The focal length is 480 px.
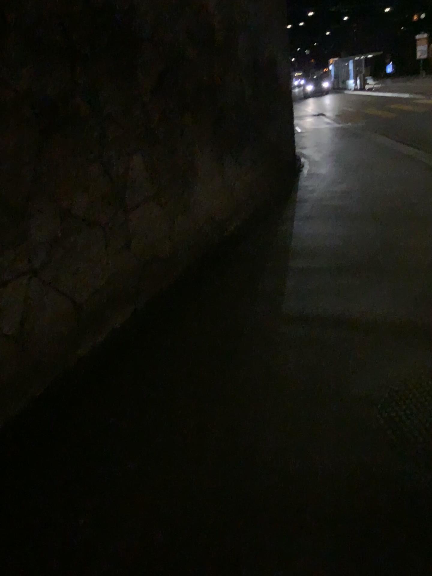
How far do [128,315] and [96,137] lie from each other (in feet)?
4.03

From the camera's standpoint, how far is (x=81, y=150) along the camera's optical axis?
2.89 meters

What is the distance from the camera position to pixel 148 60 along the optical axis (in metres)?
3.54

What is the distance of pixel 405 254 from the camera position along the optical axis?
4.02 meters

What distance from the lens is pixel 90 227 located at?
3.01 m

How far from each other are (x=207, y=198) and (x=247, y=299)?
57.9 inches

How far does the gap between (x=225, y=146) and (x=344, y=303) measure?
2.39 metres

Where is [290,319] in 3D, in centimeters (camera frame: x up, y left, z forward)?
(-25, -50, 316)

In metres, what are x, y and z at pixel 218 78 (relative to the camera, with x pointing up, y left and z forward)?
(1.98, -0.03, 4.66)

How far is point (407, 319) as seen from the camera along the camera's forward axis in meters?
2.98

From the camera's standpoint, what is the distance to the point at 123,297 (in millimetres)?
3369

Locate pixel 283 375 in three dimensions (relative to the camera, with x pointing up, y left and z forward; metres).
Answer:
(-0.50, -0.37, 2.56)

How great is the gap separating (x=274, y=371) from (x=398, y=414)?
68 cm

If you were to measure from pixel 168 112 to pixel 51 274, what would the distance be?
1.88m

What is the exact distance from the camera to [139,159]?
137 inches

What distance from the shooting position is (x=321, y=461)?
1959 mm

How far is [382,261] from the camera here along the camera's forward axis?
3.93m

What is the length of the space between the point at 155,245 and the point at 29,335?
1411 mm
